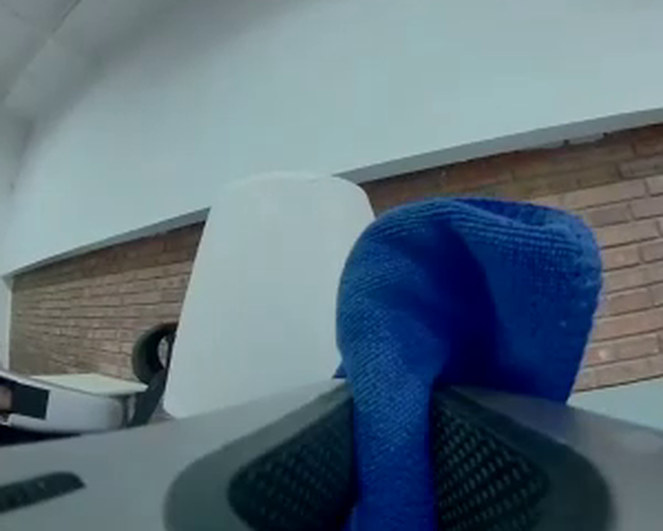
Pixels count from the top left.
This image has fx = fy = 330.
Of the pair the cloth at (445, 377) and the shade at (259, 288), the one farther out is the shade.
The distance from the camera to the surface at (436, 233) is 3.7 inches.
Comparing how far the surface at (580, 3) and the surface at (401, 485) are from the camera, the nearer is the surface at (401, 485).
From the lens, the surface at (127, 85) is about 74.9 inches away.
